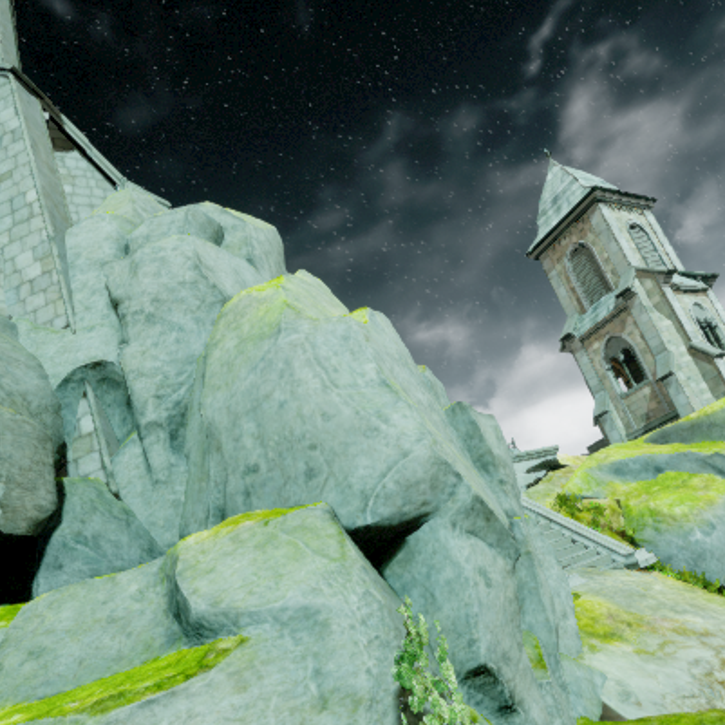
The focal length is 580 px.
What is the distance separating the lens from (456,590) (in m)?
6.03

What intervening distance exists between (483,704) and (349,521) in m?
2.43

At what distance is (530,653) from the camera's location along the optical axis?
694cm

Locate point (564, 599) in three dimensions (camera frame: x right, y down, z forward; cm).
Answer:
(343, 402, 928)

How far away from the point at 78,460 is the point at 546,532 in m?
11.2

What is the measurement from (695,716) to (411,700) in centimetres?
497

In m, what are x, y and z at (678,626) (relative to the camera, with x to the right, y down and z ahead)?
(5.74, 4.80, 9.76)

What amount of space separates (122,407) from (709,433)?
19.3 metres

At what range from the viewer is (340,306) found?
973 centimetres

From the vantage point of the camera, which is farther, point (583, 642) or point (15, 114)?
point (15, 114)

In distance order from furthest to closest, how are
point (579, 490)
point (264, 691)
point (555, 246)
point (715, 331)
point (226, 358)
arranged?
point (555, 246), point (715, 331), point (579, 490), point (226, 358), point (264, 691)

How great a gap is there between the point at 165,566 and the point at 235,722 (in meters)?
1.96

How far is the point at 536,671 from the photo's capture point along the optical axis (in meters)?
6.64

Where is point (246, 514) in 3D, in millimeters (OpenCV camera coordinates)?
(-1266, 1715, 6452)

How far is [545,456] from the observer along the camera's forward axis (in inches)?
868

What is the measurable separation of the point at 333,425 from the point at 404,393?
1.04 meters

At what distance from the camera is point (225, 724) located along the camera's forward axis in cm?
395

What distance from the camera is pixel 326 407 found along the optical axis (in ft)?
21.7

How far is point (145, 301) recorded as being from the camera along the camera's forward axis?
10599mm

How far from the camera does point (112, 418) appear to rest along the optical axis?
34.4ft

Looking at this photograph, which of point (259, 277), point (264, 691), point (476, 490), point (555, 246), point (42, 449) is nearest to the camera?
point (264, 691)

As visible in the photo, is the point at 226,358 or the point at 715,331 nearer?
the point at 226,358

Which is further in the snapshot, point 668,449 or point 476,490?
point 668,449
